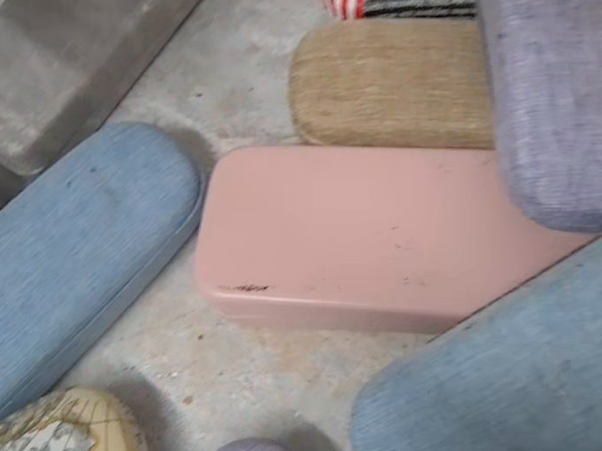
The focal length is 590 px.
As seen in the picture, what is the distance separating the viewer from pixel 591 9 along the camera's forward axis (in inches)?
8.10

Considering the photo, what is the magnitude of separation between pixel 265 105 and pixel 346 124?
0.067m

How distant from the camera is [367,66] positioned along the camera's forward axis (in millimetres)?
259

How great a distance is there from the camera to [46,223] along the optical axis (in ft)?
0.878

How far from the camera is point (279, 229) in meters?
0.245

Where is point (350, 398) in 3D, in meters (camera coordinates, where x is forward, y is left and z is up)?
(0.244, -0.022, -0.068)

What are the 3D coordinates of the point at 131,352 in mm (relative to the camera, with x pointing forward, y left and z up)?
(273, 73, -53)

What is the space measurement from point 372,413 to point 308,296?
0.165ft

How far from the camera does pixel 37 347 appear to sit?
0.255 meters

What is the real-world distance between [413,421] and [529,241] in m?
0.079

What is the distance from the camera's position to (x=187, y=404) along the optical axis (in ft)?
0.846

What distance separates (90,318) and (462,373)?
159 mm

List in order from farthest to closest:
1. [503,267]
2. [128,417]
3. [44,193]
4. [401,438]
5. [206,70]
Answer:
[206,70], [44,193], [128,417], [503,267], [401,438]

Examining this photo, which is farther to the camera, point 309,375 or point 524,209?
point 309,375

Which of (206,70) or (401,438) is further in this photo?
(206,70)

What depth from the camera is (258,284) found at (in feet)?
0.780

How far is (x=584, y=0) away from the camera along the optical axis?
8.16 inches

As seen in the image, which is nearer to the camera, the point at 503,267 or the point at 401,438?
the point at 401,438

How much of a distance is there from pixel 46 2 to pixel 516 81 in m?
0.239

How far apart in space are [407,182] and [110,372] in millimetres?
151

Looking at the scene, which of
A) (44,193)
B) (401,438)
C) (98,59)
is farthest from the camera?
(98,59)

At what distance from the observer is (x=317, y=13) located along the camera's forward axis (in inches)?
12.78

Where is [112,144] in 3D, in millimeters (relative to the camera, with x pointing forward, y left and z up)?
(276, 82, 33)
